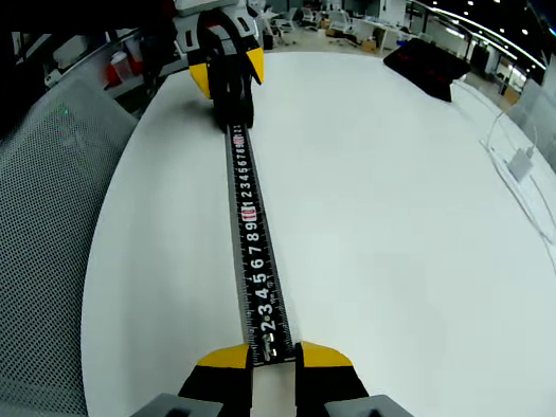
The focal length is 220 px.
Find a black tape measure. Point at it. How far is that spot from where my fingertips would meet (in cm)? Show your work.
Where the fingertips would meet: pixel (279, 335), depth: about 12.5 cm
Black tape measure: pixel (268, 333), depth: about 11.8 cm
Forward = object depth - fingertip depth = 11.8 - 12.5 = -0.7 cm
Right of the fingertips: about -0.7 cm
Down from the fingertips: about -0.5 cm
Straight-line distance = sqrt(forward^2 + right^2 + down^2) = sqrt((-0.7)^2 + (-0.7)^2 + (-0.5)^2) = 1.1 cm
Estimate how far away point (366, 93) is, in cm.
28.2
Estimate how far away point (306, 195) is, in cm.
18.2
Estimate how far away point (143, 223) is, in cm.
17.6
